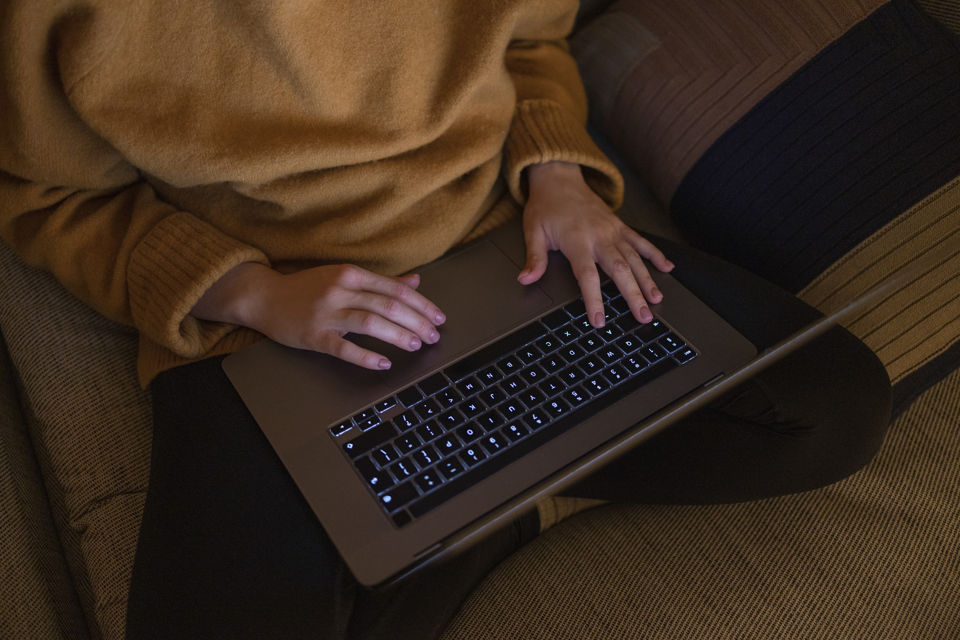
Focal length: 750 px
What's the spatial distance between the laptop seen at column 476, row 403 and the backlit keyboard seen at column 503, row 403 (inches)?
=> 0.8 in.
depth from camera for the ribbed sweater cuff seen at column 180, row 282
Answer in inches.
=> 23.5 in.
Is the laptop seen at column 476, row 403 nearer to the camera than the spot at pixel column 954, row 75, or the other way round?
=> The laptop seen at column 476, row 403.
Is the camera more than 65 in away from the spot at pixel column 856, row 508?
=> No.
